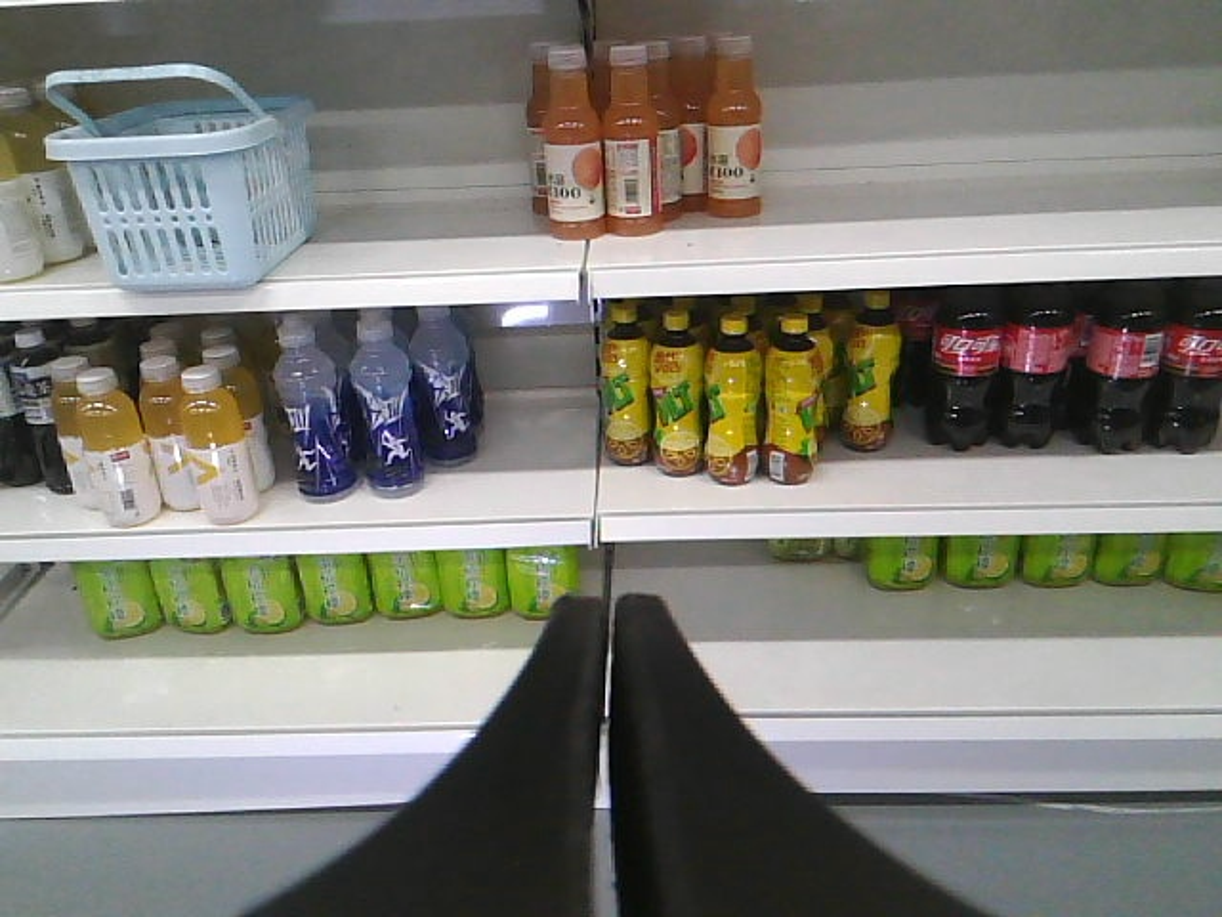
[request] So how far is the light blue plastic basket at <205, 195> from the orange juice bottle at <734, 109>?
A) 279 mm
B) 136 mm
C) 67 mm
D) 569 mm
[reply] D) 569 mm
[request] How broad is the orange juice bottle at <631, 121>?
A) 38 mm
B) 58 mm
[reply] B) 58 mm
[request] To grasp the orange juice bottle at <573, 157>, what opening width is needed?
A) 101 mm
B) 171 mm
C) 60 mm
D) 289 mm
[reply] C) 60 mm
